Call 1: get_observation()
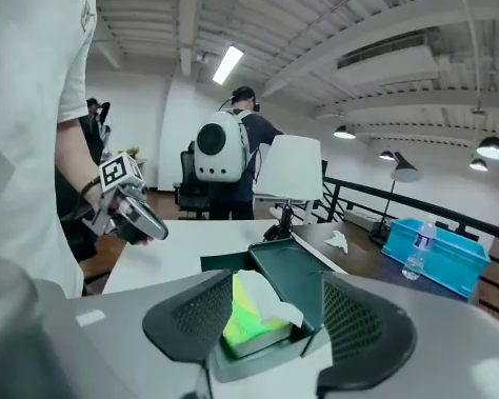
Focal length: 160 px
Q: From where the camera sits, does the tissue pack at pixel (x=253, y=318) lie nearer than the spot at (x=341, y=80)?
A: Yes
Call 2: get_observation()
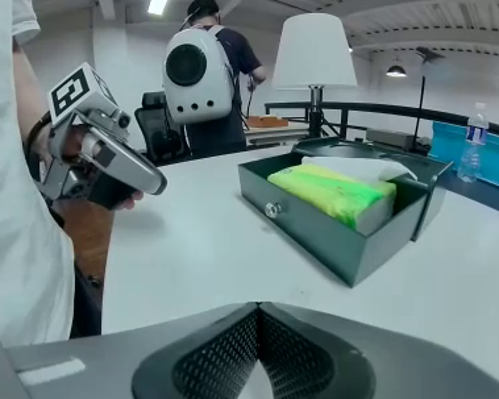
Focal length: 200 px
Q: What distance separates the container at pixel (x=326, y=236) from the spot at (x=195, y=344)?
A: 0.5 ft
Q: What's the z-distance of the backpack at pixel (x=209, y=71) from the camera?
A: 2.6 ft
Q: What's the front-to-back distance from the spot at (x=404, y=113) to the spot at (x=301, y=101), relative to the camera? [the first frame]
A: 4.7 ft
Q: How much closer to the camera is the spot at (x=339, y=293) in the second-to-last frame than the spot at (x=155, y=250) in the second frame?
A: 0.5 ft
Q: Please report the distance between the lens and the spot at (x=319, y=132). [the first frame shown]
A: 13.8 ft
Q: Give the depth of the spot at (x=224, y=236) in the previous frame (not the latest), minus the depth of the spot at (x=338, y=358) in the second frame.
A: 1.7 ft
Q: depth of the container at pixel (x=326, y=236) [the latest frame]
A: 0.6 ft
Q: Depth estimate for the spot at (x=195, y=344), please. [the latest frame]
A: 0.2 ft
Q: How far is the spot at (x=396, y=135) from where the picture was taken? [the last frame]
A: 2.7 ft
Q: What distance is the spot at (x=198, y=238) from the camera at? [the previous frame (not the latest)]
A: 1.8 ft
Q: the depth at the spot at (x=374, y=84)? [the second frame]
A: 15.2 ft
